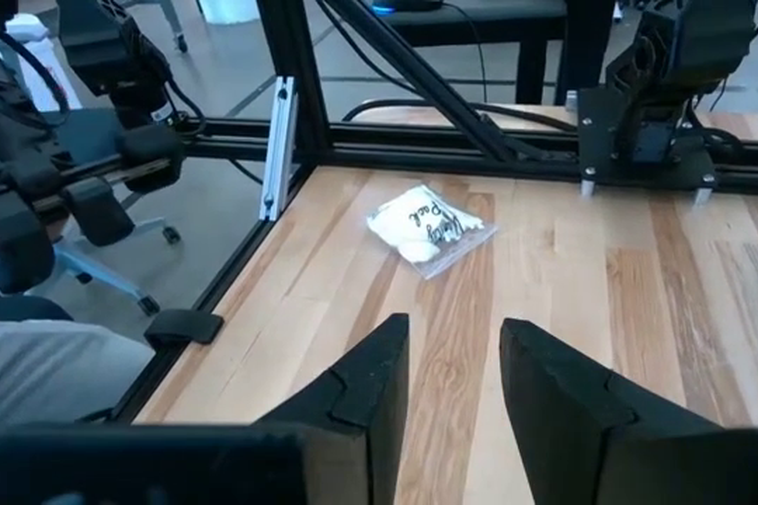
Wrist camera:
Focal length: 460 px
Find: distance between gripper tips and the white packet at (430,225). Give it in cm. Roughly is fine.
~31 cm
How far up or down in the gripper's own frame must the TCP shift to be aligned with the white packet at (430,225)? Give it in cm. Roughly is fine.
6 cm down
